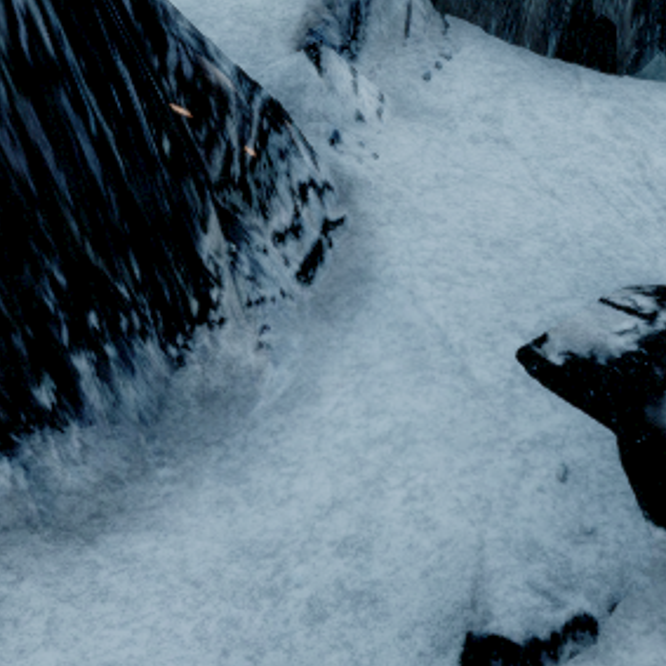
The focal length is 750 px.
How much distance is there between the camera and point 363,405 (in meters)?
4.33

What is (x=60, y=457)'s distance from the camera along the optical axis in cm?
403

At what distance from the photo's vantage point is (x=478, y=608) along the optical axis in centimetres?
351

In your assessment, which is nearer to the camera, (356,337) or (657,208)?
(356,337)

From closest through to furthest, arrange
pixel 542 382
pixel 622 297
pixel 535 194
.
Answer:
pixel 542 382, pixel 622 297, pixel 535 194

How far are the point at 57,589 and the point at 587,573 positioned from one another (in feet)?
8.38

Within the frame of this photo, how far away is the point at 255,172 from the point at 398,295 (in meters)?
1.16

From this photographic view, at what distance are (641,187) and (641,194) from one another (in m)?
0.10

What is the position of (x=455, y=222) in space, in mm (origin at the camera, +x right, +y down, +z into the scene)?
(908, -785, 5380)

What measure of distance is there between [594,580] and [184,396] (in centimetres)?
245

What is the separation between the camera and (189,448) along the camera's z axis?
4.26m

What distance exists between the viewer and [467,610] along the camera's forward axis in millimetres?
3515

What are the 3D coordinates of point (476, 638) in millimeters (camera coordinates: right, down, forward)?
(673, 1413, 3350)

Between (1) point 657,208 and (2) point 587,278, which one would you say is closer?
(2) point 587,278

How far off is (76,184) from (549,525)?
2979 mm

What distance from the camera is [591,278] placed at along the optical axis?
523 cm

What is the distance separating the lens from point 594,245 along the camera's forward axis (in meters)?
5.54

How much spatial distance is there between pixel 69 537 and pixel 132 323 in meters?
1.16

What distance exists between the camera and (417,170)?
5739mm

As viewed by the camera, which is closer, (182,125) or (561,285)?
(182,125)

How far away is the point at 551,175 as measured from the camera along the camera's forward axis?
20.1 ft

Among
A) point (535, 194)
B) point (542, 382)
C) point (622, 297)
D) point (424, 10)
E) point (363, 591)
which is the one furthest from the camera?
point (424, 10)

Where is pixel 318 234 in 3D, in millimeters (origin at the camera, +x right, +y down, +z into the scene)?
(-58, -636, 5016)
